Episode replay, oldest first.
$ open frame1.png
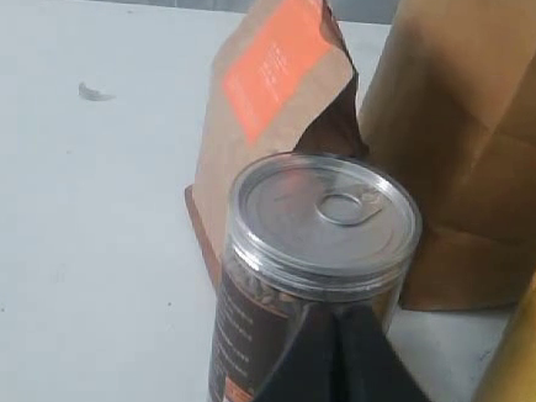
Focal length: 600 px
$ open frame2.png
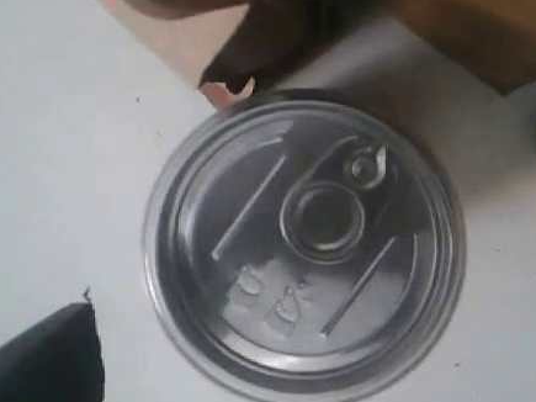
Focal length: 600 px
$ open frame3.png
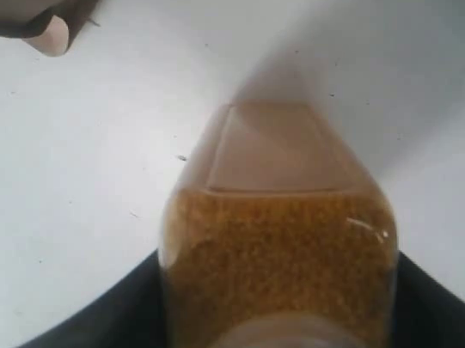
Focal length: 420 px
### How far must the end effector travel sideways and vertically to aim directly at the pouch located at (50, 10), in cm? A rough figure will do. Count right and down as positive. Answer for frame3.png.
[-9, -7]

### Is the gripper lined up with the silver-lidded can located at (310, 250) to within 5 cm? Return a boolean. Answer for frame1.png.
true

